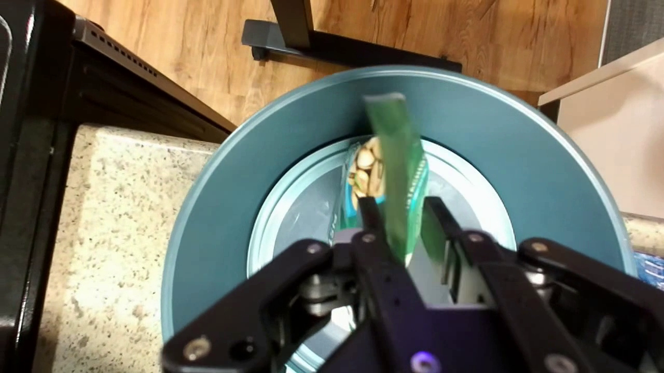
Question: Farther one, the spot at x=9, y=38 or the spot at x=58, y=226?
Answer: the spot at x=58, y=226

Question: The spot at x=0, y=21 vs the spot at x=182, y=31, which is nearer the lens?
Answer: the spot at x=0, y=21

Question: Assess if the spot at x=257, y=99 is at a larger distance from the camera than the spot at x=96, y=303. Write 1 for yes and 0 for no.
Answer: 1

Question: How far do you reckon the spot at x=257, y=99 is from the spot at x=0, y=21?
Answer: around 92.8 cm

Question: Estimate, in the real 3D scene, the distance from the spot at x=9, y=38 to the spot at x=67, y=61.
Answer: around 4.4 cm

Question: Depth of the spot at x=67, y=61 from the viewer?
Answer: around 34.3 cm

